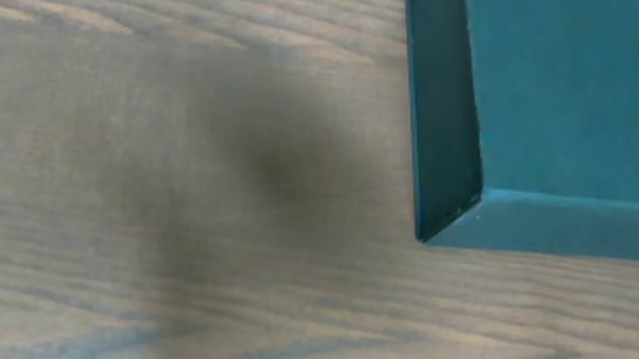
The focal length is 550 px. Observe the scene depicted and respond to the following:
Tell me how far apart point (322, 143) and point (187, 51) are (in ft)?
0.342

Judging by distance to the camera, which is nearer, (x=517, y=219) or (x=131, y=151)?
(x=517, y=219)

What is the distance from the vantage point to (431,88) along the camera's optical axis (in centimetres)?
33.8

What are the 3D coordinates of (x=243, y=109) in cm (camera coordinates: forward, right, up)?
(34.3, -4.8, 4.3)

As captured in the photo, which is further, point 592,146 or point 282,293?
point 282,293

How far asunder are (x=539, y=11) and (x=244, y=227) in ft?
0.644

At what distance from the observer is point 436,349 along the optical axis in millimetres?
311

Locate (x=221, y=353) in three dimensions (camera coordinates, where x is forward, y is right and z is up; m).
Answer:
(0.286, -0.053, -0.093)

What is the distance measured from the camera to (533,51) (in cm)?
29.4

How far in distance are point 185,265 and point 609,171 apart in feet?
0.722

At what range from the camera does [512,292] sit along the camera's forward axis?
334 millimetres

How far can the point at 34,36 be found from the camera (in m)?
0.332

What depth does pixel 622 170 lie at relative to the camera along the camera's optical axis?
0.911ft

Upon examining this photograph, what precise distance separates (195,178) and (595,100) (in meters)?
0.216

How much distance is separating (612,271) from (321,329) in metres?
0.190

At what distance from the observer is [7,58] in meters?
0.323

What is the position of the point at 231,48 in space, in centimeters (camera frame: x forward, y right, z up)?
(35.8, -5.8, 8.4)

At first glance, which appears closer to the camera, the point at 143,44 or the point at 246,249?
the point at 246,249

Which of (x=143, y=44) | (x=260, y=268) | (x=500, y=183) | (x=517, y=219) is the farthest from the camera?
(x=143, y=44)

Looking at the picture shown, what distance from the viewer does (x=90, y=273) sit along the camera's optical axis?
286 mm

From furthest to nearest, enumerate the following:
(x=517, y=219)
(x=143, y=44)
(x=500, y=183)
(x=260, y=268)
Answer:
(x=143, y=44)
(x=260, y=268)
(x=517, y=219)
(x=500, y=183)

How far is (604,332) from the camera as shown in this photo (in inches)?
13.24

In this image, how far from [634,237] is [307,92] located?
0.675ft
